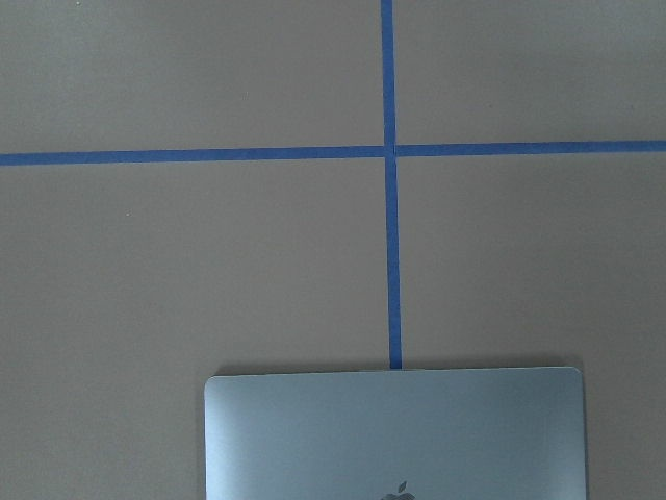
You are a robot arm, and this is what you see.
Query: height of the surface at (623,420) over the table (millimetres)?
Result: 0mm
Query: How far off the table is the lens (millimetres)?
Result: 402mm
